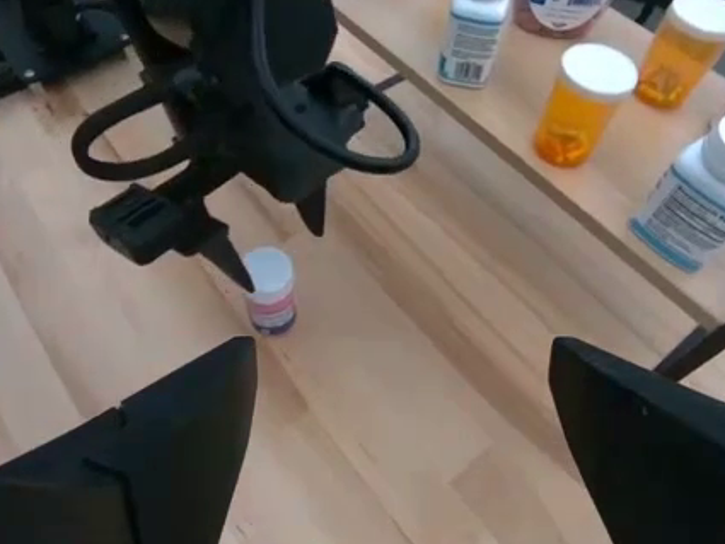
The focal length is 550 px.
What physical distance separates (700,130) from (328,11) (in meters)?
0.31

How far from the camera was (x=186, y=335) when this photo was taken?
448 mm

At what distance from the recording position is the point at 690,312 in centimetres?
32.4

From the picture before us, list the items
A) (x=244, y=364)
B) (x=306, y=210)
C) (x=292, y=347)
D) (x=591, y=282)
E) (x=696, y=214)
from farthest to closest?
(x=591, y=282)
(x=292, y=347)
(x=306, y=210)
(x=696, y=214)
(x=244, y=364)

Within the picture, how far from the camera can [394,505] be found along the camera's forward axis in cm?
38.9

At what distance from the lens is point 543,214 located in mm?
534

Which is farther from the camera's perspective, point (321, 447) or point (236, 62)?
point (321, 447)

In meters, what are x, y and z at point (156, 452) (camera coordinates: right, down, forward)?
(-0.024, 0.021, 0.064)

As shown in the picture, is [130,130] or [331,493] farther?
[130,130]

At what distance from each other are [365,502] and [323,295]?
0.553 feet

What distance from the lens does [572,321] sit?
475 millimetres

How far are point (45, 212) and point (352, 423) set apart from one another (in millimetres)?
341

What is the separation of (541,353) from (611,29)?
27.3 centimetres

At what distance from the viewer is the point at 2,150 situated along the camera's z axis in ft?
1.77

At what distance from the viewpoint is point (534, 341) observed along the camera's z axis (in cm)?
46.3

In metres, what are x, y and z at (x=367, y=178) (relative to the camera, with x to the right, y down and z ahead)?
(0.005, -0.092, 0.545)

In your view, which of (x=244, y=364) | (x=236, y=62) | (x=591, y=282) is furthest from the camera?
(x=591, y=282)

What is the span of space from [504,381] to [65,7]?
57.4cm

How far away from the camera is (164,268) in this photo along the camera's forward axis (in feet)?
1.57

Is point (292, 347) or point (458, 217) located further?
point (458, 217)

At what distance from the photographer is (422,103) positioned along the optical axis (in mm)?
609

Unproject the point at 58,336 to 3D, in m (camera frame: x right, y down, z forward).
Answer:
(-0.244, 0.052, 0.440)

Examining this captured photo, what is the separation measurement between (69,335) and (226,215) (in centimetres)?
16.6
